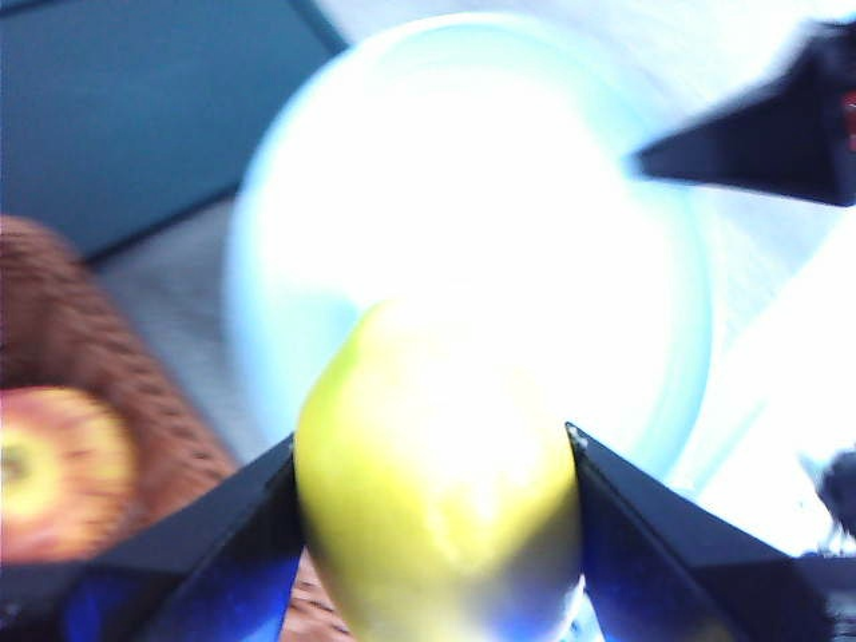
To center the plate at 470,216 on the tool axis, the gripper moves 12 mm right and 29 mm up.
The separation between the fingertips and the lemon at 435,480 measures 42 mm.
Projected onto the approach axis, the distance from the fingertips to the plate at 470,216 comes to 114 mm.
